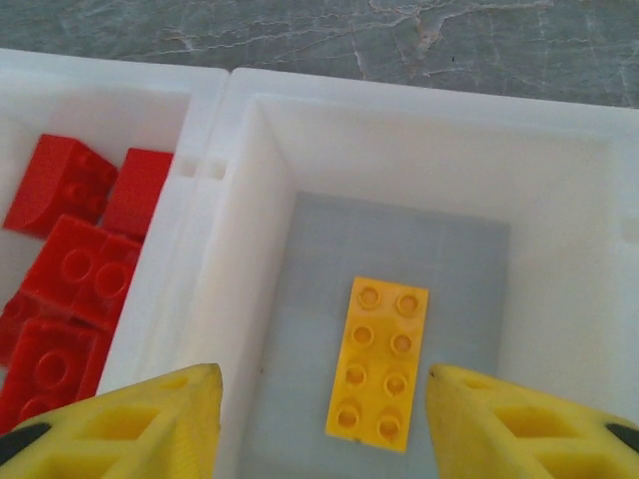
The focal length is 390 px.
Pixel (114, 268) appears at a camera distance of 14.1 cm.
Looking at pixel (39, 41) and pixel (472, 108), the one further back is pixel (39, 41).
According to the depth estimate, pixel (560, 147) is 10.8 cm from the camera.
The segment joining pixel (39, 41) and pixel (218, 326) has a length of 23.9 cm.
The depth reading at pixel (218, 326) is 12.3 cm.
